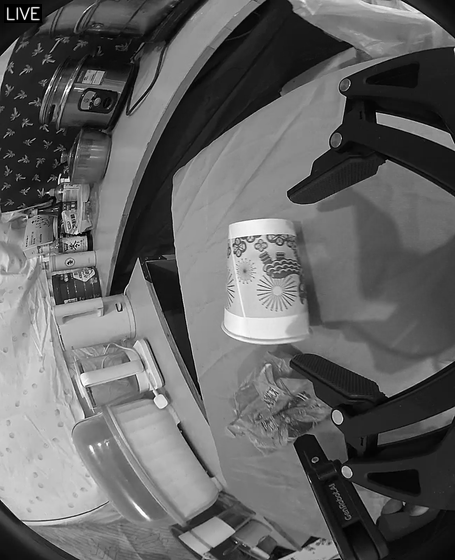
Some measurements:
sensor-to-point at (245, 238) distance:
14.5 centimetres.
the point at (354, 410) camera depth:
6.2 centimetres.
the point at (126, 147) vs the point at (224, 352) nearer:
The point at (224, 352).
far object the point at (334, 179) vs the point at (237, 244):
The point at (237, 244).
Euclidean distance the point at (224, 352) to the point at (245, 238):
15.7 centimetres.
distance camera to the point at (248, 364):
22.3 centimetres.
